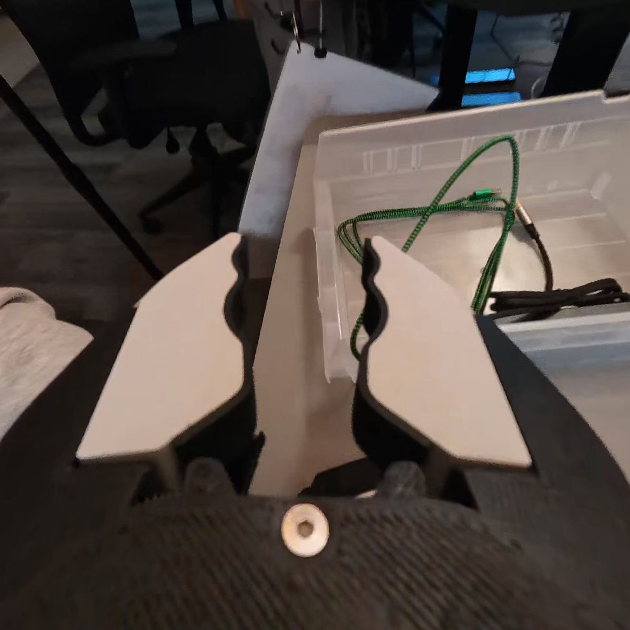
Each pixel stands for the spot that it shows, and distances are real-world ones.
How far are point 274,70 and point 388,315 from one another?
1006 mm

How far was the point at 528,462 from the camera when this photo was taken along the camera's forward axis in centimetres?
6.8

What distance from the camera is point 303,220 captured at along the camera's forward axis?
16.67 inches

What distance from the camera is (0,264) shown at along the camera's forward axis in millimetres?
1505

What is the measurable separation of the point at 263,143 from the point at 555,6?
411 mm

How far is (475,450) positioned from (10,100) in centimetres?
86.5

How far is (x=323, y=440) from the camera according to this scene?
1.020ft

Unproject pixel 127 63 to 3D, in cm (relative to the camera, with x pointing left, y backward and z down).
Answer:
(38.9, -73.1, -52.3)

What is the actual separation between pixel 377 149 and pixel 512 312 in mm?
186

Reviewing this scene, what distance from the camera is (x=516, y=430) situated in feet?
0.236

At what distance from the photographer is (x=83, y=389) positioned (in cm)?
7.5

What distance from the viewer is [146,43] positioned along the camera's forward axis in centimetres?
75.2

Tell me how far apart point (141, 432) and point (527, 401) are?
0.070m

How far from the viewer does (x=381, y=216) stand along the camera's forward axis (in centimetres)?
39.1

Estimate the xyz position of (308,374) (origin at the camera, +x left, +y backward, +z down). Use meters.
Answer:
(0.006, -0.338, 0.047)

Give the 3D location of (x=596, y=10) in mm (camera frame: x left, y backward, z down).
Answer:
(-352, -441, -381)

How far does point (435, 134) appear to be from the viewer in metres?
0.336
